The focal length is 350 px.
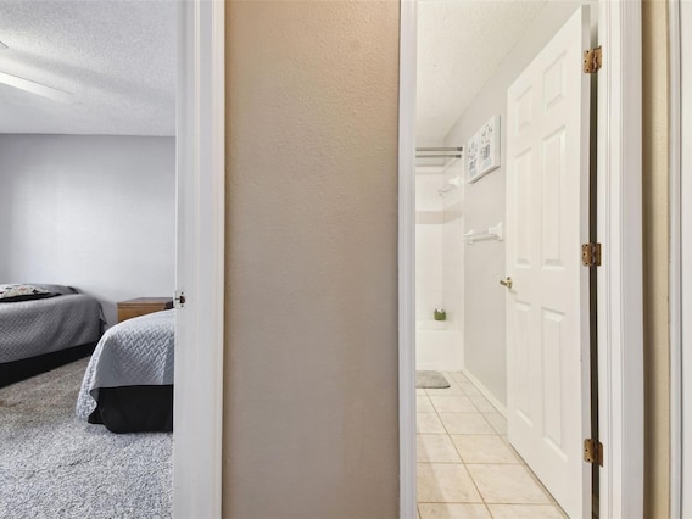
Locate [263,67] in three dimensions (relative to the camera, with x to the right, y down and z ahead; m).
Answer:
(-0.25, -0.60, 1.09)

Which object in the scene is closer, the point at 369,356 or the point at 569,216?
the point at 369,356

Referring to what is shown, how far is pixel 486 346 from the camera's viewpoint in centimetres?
259

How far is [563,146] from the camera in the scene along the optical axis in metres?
1.40

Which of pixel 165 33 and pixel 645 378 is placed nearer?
pixel 645 378

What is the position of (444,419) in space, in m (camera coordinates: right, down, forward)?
(0.63, 1.03, 2.21)

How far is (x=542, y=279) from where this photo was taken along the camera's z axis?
154 cm

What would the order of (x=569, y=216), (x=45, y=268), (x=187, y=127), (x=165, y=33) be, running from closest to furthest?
(x=187, y=127) → (x=569, y=216) → (x=165, y=33) → (x=45, y=268)

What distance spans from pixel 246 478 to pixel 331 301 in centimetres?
60

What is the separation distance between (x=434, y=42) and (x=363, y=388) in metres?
2.09

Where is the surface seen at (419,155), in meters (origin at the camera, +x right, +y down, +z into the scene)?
(0.76, -1.06, 3.53)

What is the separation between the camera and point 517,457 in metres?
1.76

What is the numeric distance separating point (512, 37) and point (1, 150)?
5.21 metres

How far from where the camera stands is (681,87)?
3.36 feet

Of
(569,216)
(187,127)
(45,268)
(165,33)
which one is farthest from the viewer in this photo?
(45,268)

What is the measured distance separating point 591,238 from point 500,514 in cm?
115

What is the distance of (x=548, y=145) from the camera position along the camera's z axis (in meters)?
1.51

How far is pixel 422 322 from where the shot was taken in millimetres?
3625

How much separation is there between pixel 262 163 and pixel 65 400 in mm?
2651

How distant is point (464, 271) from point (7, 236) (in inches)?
195

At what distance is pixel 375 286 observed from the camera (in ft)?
3.58

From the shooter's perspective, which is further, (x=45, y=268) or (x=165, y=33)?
(x=45, y=268)

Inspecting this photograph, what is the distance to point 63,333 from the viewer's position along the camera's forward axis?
3.43m
